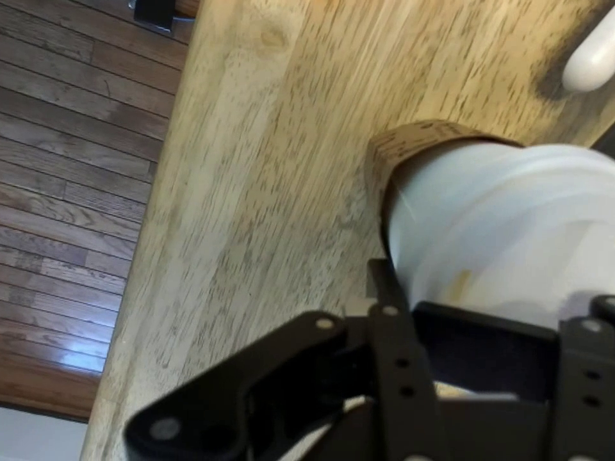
Roughly how far is the spot at pixel [109, 94] from the spot at pixel [170, 353] in the actual scene, in mm? Number only.
1019

Roughly how far is the spot at pixel [41, 170] from the spot at pixel [109, 291] in the actual scene, in mm? Number only.
381

Roughly how far is the spot at pixel [281, 235] from the spot at pixel [381, 271] in the actual scene, in mm? Number only.
108

Does the spot at pixel [109, 291] or the spot at pixel [281, 235] sit farther from the camera?
spot at pixel [109, 291]

